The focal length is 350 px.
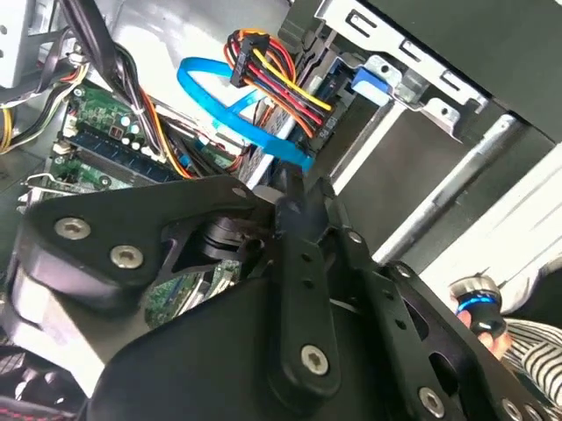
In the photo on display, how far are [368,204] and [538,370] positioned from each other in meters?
0.661

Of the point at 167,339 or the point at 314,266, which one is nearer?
the point at 167,339

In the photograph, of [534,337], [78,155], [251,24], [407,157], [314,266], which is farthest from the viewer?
[534,337]

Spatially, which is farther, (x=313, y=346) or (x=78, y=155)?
(x=78, y=155)

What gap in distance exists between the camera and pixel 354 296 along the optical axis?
100 mm

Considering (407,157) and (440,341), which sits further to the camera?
(407,157)

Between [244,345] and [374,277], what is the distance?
1.81 inches

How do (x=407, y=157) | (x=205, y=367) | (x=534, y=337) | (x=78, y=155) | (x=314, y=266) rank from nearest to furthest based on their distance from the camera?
(x=205, y=367) < (x=314, y=266) < (x=407, y=157) < (x=78, y=155) < (x=534, y=337)

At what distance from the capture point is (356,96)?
0.162 meters

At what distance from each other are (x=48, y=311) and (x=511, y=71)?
0.170 m

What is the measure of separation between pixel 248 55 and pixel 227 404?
0.458 ft

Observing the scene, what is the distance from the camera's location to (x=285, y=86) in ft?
0.522

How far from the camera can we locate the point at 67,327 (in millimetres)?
64

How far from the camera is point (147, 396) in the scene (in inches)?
2.08

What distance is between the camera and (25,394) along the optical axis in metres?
0.289

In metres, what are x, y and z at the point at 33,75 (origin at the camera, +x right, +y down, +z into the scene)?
(-0.158, -0.086, 0.222)

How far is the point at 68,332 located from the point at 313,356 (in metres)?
0.046

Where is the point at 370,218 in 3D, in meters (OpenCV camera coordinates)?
(0.067, 0.007, 0.257)

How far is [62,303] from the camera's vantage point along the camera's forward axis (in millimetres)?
64

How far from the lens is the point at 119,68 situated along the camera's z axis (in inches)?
8.77

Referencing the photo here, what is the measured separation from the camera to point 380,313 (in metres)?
0.084

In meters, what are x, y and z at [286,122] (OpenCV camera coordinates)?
(0.004, -0.043, 0.174)

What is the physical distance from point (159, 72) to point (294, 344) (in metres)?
0.296
